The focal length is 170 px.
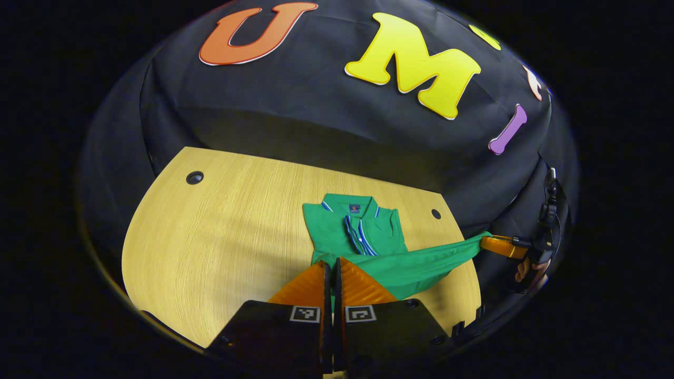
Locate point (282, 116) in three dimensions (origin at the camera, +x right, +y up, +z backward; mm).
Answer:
(-138, 220, -378)

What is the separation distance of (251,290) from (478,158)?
86.8 centimetres

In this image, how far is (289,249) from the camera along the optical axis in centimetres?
33.7

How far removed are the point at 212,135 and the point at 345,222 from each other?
494mm

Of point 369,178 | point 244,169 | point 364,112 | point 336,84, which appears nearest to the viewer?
point 336,84

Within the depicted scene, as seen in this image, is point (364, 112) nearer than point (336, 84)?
No

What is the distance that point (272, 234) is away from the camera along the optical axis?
349 millimetres

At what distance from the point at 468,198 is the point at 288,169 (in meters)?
0.794

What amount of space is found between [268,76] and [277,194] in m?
0.355

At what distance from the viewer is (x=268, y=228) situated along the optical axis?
357 millimetres

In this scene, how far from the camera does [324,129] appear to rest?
42.4 centimetres

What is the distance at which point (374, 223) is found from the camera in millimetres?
458

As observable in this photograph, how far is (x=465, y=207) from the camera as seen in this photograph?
2.091ft

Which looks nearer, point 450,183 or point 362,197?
point 362,197

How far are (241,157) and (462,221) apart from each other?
102.5 cm

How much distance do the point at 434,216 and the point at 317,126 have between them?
562mm

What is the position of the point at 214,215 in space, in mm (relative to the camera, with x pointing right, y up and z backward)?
(-292, -65, -322)

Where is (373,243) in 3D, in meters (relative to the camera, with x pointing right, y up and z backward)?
(0.097, -0.154, -0.405)

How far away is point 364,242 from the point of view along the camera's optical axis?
15.21 inches

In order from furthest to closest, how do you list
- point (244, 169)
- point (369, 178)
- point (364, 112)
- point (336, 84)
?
1. point (369, 178)
2. point (244, 169)
3. point (364, 112)
4. point (336, 84)

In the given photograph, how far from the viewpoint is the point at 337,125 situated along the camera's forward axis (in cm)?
41.3

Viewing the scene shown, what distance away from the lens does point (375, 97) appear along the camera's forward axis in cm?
35.0

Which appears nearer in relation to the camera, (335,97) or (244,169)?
(335,97)
